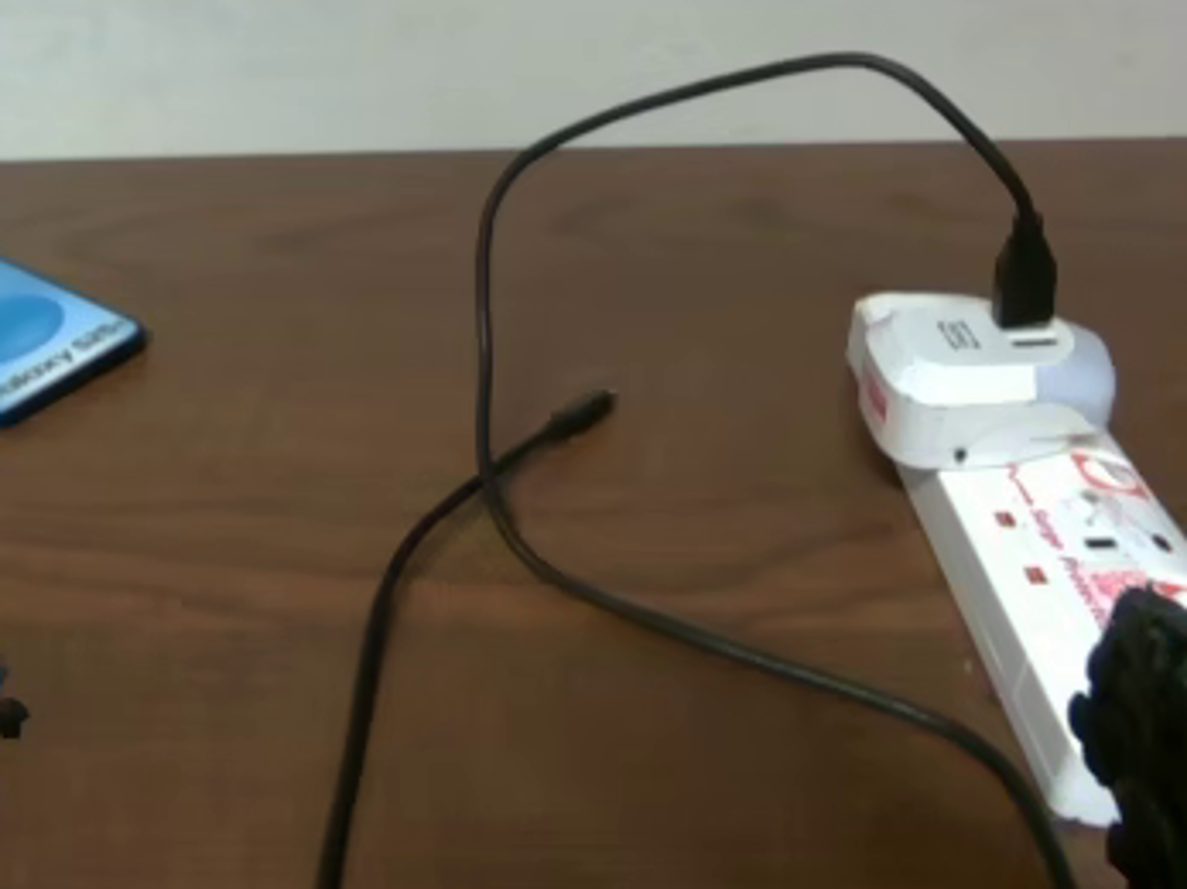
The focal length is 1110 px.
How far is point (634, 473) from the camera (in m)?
0.375
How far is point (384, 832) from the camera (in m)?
0.267
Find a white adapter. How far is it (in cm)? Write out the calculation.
Pixel: (983, 398)
Opposite edges: (949, 579), (1143, 486)
Span in the image = √((1143 − 949)² + (579 − 486)²) = 215 px
Physical span ≈ 6.4 cm
Depth = focal length × physical span / span in the image = 1110 × 6.4 / 215 = 33.0 cm
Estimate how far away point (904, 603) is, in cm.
32.1
